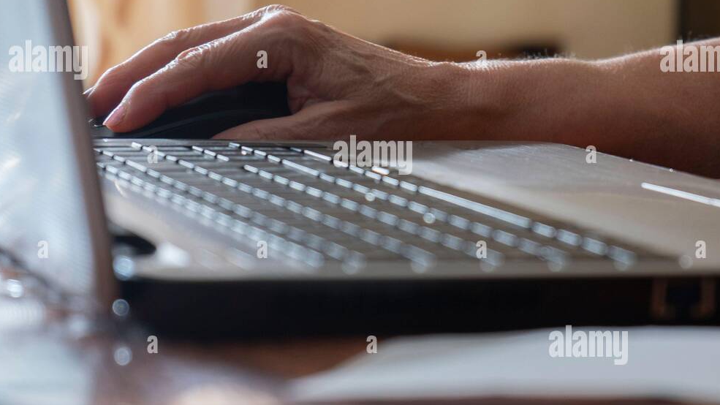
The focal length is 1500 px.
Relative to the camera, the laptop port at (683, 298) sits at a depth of 0.313 m.
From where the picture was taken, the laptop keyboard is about 0.353 m away.
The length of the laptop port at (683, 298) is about 0.014 m.
